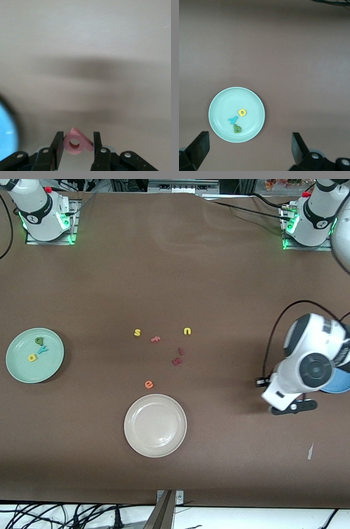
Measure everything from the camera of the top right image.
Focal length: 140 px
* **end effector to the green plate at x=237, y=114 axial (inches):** 13.6
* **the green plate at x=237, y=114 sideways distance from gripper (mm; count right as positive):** -74
